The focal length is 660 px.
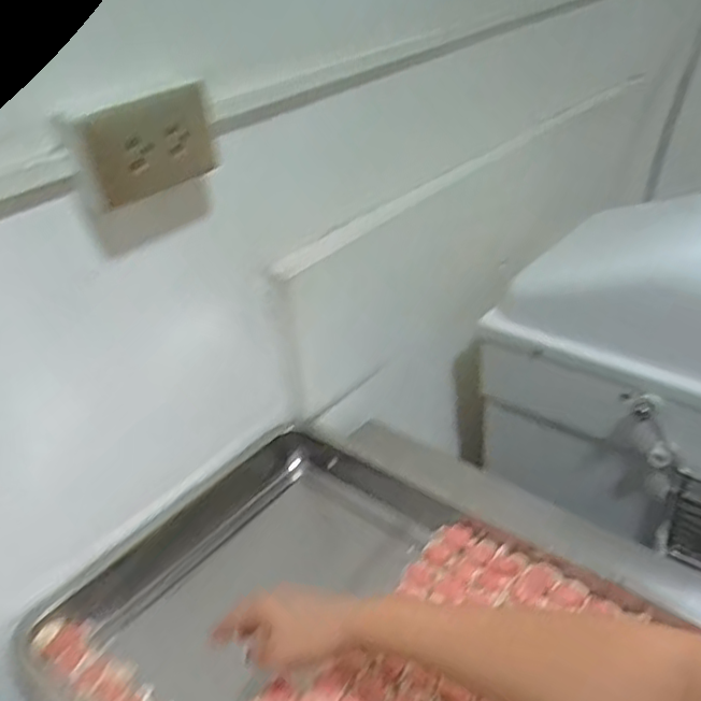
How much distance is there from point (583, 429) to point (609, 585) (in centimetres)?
32.8

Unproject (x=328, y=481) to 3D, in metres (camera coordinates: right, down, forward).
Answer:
(-0.026, 0.155, 0.786)

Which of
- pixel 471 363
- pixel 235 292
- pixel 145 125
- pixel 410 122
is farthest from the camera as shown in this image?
pixel 410 122

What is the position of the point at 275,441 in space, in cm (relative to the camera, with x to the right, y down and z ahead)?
(-9.1, 11.1, 80.9)

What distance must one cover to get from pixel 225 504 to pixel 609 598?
44.3cm

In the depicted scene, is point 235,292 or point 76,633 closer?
point 76,633

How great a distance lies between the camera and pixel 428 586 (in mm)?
630

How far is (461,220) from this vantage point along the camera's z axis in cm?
104.1

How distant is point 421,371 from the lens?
1.00 meters

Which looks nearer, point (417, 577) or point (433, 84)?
point (417, 577)

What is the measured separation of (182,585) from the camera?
2.586 feet

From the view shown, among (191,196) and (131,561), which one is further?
(131,561)

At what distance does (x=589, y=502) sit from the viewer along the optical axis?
0.93 metres

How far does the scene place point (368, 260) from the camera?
37.65 inches

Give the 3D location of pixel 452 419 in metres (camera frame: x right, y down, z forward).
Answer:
(0.156, 0.107, 1.018)

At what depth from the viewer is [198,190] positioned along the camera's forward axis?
628 mm

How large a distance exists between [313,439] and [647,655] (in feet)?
1.70

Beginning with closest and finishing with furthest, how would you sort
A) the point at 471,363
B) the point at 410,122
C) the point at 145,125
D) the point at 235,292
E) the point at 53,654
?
the point at 145,125 → the point at 53,654 → the point at 235,292 → the point at 471,363 → the point at 410,122

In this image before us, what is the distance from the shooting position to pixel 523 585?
0.62 meters

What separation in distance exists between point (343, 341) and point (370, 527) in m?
0.35

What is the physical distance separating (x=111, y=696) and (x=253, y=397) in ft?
1.12

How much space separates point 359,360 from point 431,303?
150 millimetres

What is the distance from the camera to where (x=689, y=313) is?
85.6 centimetres
